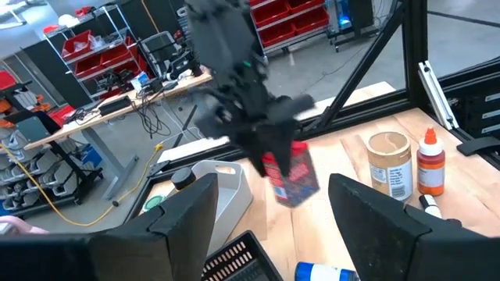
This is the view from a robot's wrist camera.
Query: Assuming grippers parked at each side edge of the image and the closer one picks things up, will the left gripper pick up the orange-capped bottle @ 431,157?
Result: No.
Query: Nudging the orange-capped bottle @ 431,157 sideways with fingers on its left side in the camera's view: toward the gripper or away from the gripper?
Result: Away from the gripper.
